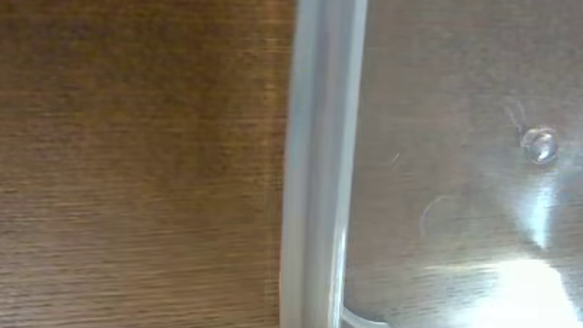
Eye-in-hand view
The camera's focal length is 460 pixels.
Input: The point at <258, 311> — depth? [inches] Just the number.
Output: 6.6
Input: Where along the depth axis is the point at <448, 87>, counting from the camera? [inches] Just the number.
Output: 6.1
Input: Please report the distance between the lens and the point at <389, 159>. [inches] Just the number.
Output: 6.3
